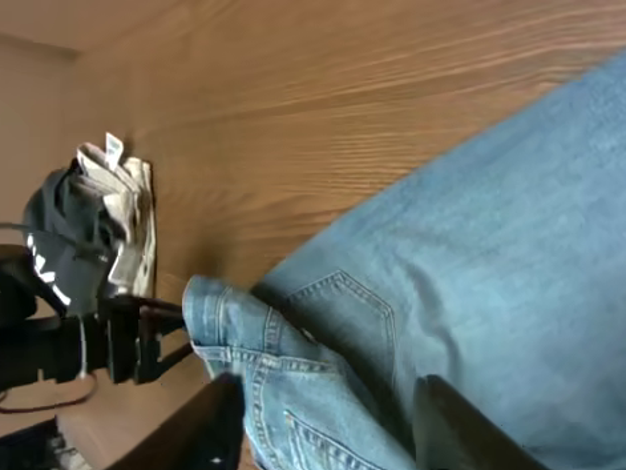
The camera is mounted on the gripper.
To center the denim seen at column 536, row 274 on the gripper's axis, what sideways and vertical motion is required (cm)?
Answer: right: 14, down: 7
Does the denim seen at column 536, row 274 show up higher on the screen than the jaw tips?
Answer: yes
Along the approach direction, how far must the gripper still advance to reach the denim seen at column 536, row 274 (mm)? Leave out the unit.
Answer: 181
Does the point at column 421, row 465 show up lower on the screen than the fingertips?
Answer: yes
